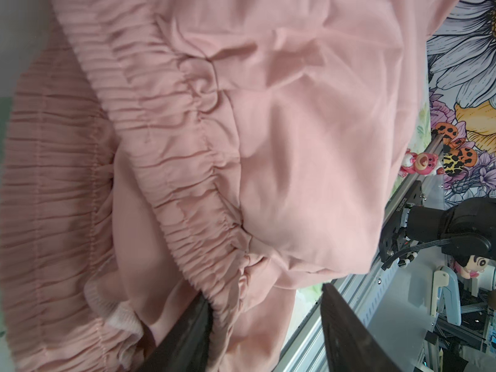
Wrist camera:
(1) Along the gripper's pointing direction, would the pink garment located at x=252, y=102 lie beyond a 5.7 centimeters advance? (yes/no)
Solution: No
